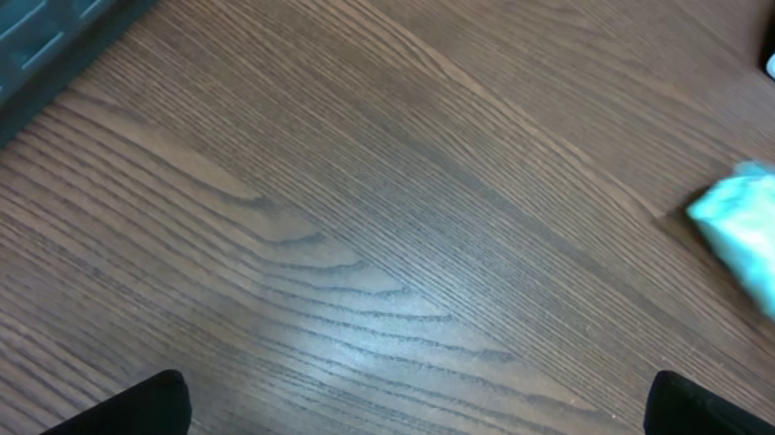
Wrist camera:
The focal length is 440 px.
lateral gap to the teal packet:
Right 265 millimeters.
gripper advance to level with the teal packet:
216 millimeters.
